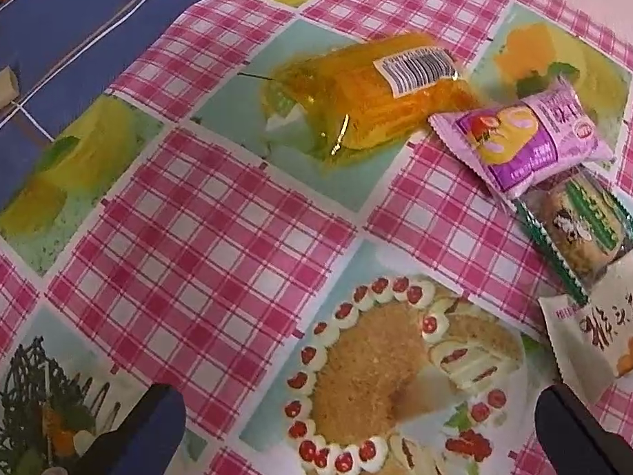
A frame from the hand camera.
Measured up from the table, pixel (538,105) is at four centimetres.
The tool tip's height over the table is five centimetres.
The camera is nineteen centimetres above the table.
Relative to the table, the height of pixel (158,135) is zero centimetres.
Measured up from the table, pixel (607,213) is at two centimetres.
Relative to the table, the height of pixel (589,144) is three centimetres.
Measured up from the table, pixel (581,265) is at two centimetres.
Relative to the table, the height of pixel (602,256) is two centimetres.
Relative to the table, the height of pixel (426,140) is zero centimetres.
